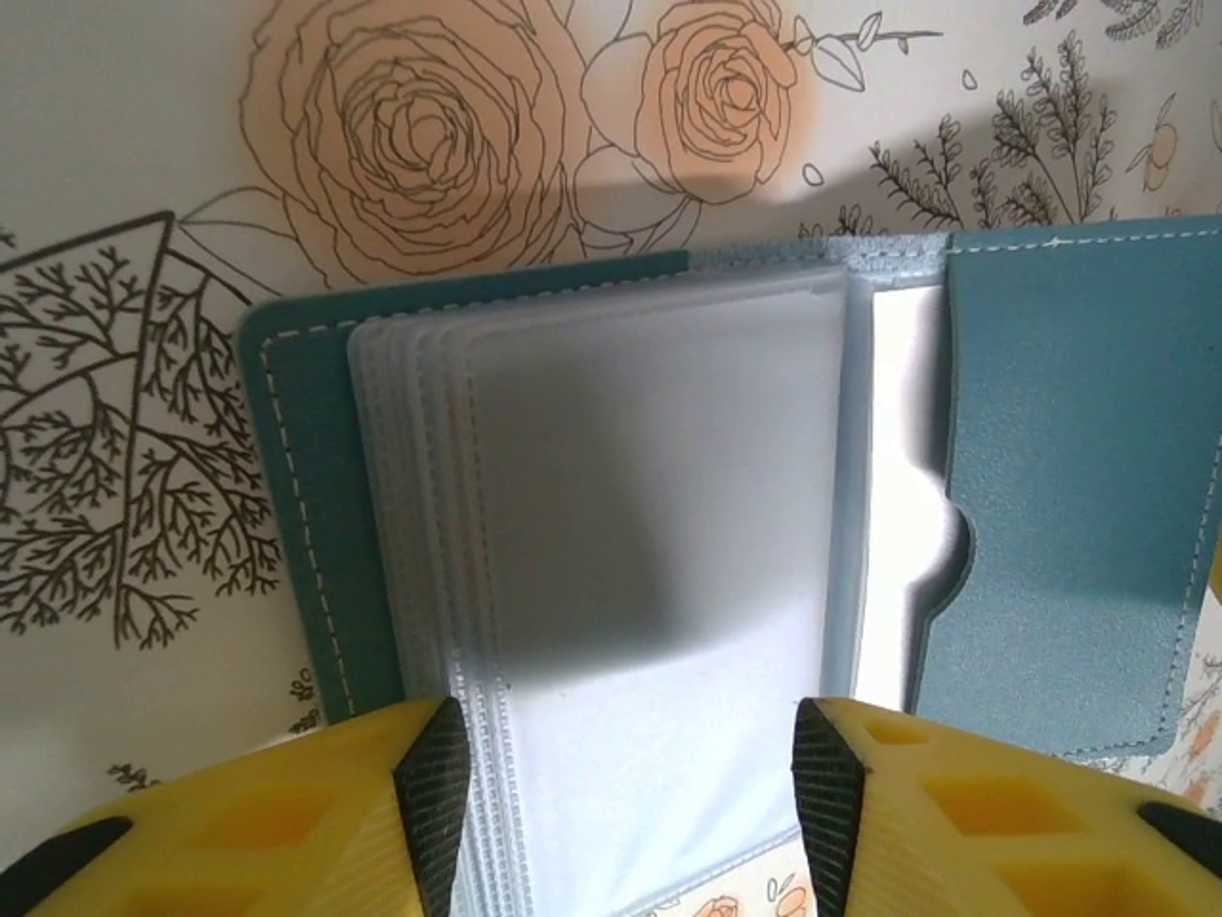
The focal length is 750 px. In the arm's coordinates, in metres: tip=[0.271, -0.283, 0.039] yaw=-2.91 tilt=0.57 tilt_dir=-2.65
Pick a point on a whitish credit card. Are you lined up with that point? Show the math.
Whitish credit card: at (894, 478)
Going straight down, the gripper lands at: (595, 694)
Gap right in the picture ~ 0.061 m
Gap up in the picture ~ 0.019 m
Picture right, in the arm's axes = (cos(yaw), sin(yaw)) = (cos(-2.91), sin(-2.91)) = (-0.973, -0.230)
Picture up, in the arm's axes = (-sin(yaw), cos(yaw)) = (0.230, -0.973)
Move = gap right * picture right + gap up * picture up = 0.061 * (-0.973, -0.230) + 0.019 * (0.230, -0.973) = (-0.055, -0.033) m
Target = tip + move = (0.271, -0.283) + (-0.055, -0.033) = (0.216, -0.316) m
Distance to move = sqrt((-0.055)**2 + (-0.033)**2) = 0.064 m
Lined up (within 0.02 m)? 0.064 >= 0.02, so no
